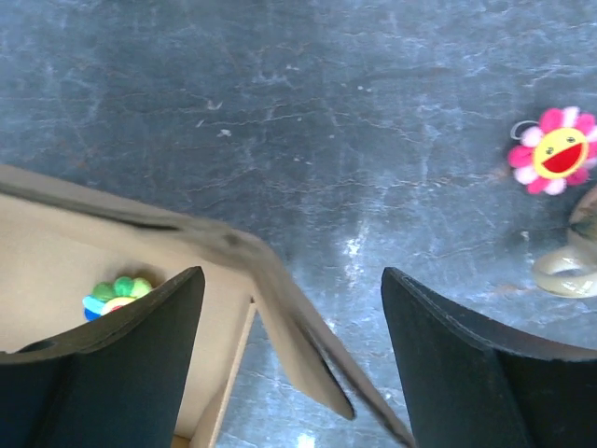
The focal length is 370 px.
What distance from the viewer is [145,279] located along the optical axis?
32.1 centimetres

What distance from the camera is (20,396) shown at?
0.051 meters

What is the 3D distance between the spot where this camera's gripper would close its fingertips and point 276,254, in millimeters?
173

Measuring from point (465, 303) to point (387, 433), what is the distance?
14.3 centimetres

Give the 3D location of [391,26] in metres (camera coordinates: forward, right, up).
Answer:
(0.288, 0.075, 0.158)

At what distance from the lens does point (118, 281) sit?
0.309m

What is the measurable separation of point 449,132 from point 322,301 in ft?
0.584

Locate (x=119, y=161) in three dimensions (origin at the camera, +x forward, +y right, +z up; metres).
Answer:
(0.318, -0.155, 0.055)

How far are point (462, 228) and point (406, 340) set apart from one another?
22.1 centimetres

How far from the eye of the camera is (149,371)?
9.4 centimetres

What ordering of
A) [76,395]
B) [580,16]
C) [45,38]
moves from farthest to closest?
[45,38], [580,16], [76,395]

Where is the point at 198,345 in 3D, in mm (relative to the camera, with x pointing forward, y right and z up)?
(335, -91, -112)

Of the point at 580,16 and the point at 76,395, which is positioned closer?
the point at 76,395

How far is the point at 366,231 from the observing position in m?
0.313

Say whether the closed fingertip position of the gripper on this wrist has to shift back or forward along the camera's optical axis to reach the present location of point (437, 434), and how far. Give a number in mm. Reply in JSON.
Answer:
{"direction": "back", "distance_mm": 56}

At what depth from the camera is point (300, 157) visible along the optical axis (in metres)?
0.307

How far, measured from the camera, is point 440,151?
0.300 m

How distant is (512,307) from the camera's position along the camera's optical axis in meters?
0.315

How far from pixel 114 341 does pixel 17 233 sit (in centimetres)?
33.4

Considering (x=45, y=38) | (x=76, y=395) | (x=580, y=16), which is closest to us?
(x=76, y=395)

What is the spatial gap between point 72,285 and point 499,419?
364 millimetres

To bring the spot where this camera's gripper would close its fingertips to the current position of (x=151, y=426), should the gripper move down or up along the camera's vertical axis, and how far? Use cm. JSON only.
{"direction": "down", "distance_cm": 3.2}

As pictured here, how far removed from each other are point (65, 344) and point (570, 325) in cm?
37.7

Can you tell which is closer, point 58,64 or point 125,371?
point 125,371

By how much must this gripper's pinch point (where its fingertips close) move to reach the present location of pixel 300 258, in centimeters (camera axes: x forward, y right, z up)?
(17.1, 0.6, -0.8)

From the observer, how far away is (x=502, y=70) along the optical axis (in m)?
0.287

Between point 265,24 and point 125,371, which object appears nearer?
point 125,371
